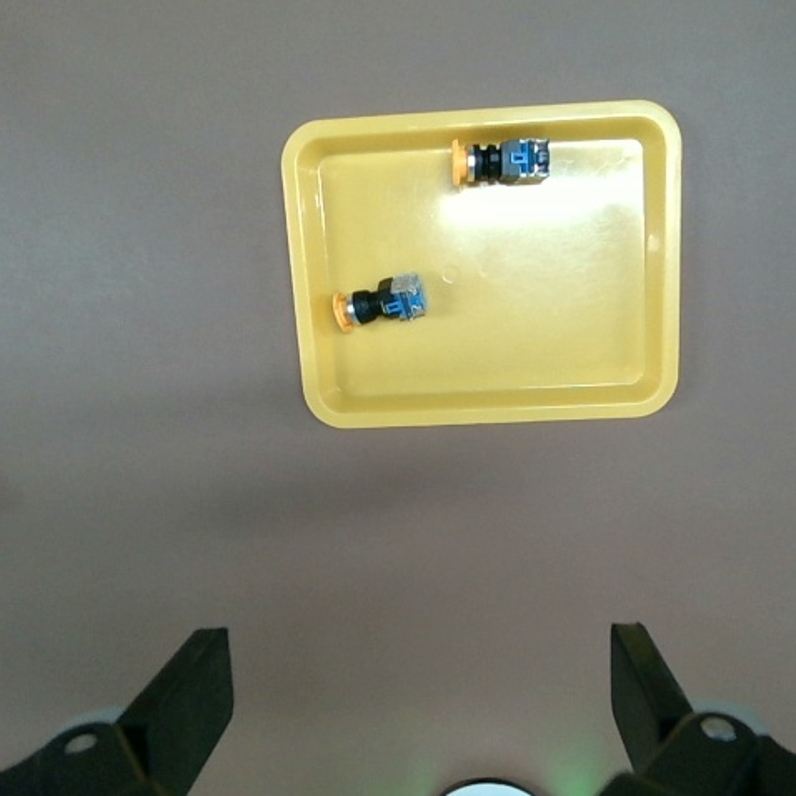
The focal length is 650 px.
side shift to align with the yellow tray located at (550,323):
9.3 centimetres right
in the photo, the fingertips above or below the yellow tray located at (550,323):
below
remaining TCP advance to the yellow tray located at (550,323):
43.0 centimetres
